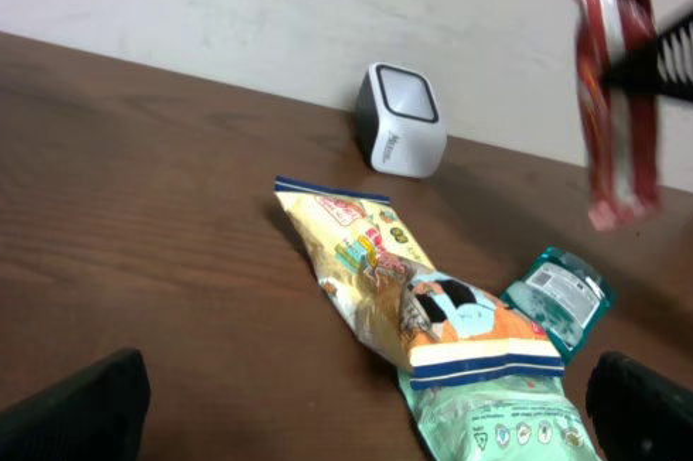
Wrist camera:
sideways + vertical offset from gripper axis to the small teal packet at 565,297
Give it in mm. right by 165 millimetres, down by 156 millimetres
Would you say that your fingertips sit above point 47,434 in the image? yes
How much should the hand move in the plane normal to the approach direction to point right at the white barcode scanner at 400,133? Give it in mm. right by 37 millimetres, down by 66 millimetres
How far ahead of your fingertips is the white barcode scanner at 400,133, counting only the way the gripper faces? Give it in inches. 16.0 inches
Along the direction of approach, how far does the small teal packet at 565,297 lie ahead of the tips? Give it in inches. 9.4 inches
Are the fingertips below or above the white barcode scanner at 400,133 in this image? below
